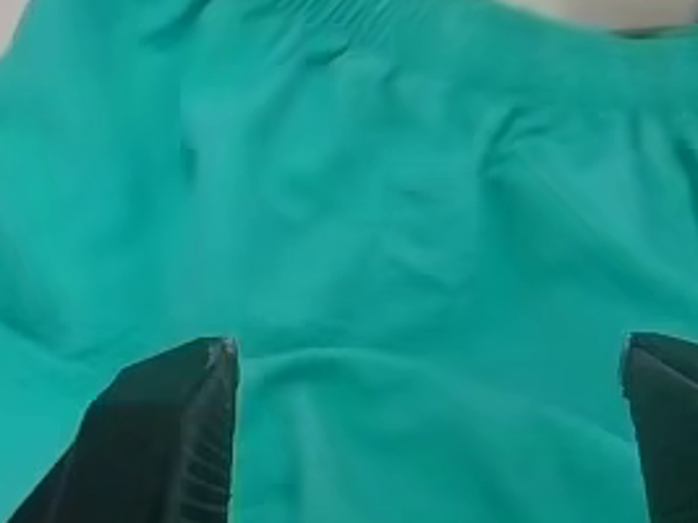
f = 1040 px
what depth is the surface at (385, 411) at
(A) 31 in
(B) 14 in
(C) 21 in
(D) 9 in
D
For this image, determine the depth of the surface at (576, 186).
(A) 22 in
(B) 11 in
B
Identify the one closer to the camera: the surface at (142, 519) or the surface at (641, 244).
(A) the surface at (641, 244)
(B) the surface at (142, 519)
B
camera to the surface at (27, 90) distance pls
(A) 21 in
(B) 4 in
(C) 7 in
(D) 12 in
D
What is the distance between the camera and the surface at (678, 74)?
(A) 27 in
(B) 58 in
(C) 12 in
C
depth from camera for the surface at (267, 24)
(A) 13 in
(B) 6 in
A
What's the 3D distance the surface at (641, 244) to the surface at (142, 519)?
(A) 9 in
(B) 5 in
A
